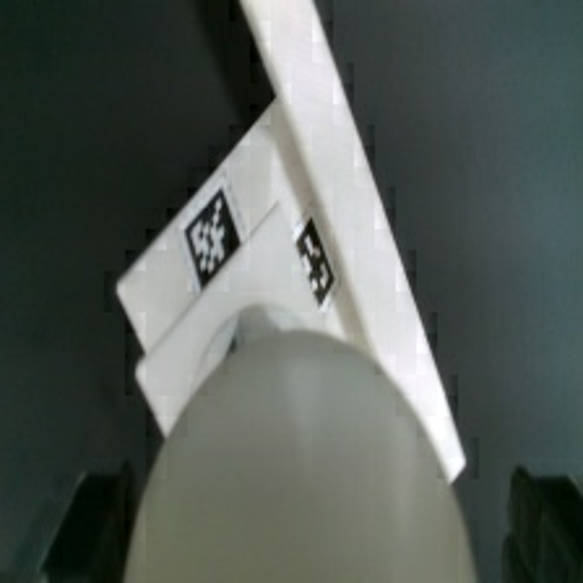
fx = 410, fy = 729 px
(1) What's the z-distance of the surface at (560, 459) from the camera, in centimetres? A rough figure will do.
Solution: 23 cm.
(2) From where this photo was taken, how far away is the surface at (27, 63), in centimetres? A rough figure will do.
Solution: 17 cm.
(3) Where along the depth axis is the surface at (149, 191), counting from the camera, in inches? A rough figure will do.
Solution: 7 in.
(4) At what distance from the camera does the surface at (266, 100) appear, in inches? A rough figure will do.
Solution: 7 in.
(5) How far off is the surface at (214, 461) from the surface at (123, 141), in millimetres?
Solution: 138 mm.
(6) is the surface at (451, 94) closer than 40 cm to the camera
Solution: Yep.
